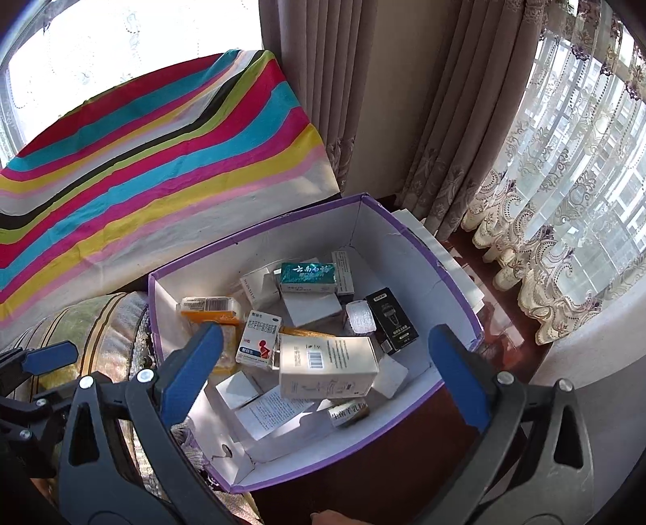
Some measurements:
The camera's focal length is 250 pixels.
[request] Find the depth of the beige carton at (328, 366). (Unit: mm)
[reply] 216 millimeters
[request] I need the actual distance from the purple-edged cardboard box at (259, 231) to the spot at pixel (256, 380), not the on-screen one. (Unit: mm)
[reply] 181 millimeters
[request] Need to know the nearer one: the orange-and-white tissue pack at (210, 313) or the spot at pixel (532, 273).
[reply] The orange-and-white tissue pack at (210, 313)
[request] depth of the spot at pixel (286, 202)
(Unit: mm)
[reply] 316 millimeters
